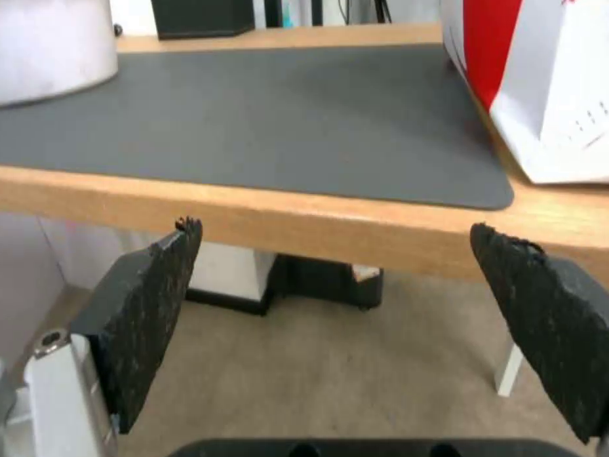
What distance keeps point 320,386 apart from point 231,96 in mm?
824

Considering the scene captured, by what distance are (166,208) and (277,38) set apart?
523 mm

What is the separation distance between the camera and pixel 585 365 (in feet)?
0.243

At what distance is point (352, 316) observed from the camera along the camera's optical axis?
3.891ft

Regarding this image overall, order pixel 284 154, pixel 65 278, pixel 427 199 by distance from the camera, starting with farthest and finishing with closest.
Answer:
1. pixel 65 278
2. pixel 284 154
3. pixel 427 199

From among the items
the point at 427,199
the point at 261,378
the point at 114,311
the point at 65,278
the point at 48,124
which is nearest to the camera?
the point at 114,311

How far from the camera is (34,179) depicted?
0.804 ft

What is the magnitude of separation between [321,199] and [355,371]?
925 millimetres

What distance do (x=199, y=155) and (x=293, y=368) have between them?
35.49 inches

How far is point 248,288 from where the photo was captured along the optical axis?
1.211 meters

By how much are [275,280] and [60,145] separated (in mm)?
1000

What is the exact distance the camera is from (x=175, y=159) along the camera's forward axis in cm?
24.3

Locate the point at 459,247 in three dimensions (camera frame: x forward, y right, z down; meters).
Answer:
(0.165, 0.081, 0.007)

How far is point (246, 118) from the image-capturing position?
0.970 ft

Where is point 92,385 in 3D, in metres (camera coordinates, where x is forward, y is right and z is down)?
(0.070, -0.047, 0.026)

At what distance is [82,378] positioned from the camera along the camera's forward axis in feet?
0.214

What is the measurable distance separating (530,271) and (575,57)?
112 mm

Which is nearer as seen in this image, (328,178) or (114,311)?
(114,311)

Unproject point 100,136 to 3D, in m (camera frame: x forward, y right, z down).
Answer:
(0.293, -0.188, -0.064)

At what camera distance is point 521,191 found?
176 mm

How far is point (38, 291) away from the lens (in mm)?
1281

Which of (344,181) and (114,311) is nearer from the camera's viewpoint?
(114,311)

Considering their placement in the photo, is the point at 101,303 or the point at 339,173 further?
the point at 339,173
